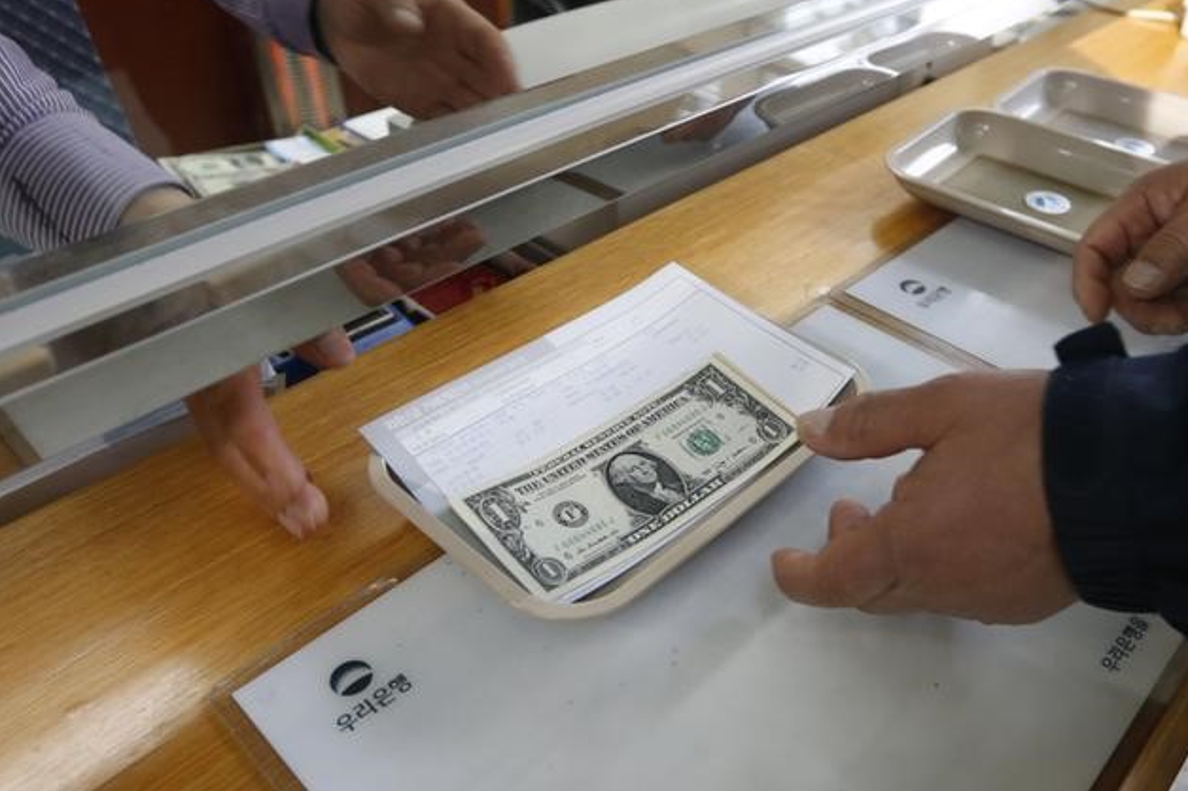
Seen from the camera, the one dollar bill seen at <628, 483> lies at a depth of 54.0 centimetres.
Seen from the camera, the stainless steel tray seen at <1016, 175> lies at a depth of 80.1 centimetres.
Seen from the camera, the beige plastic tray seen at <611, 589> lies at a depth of 49.3 centimetres.
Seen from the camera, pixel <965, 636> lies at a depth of 48.8 centimetres.
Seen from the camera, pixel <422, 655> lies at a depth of 47.4 centimetres.
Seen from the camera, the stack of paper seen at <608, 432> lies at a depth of 56.6 centimetres.
